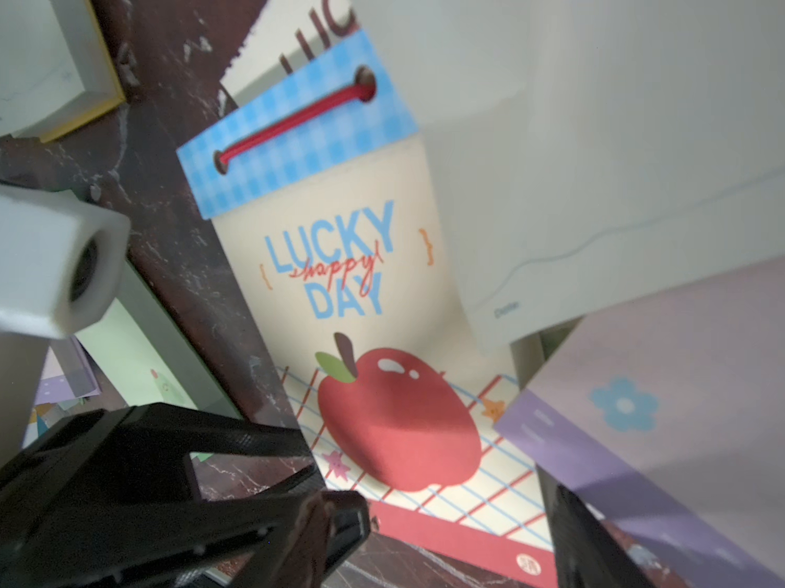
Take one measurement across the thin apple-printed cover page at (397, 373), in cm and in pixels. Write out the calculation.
Real size: about 12.5 cm
Edge pixels: (314, 175), (478, 565)
Apparent size = sqrt((478 - 314)^2 + (565 - 175)^2) = 423 px
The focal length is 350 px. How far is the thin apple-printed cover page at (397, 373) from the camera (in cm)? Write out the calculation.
Distance = focal length * real size / apparent size = 350 * 12.5 / 423 = 10.3 cm
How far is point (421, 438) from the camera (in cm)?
10.7
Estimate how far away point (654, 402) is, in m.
0.07
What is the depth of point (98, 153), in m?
0.16
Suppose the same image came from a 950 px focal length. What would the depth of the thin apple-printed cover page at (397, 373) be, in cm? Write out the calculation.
Distance = focal length * real size / apparent size = 950 * 12.5 / 423 = 28.1 cm
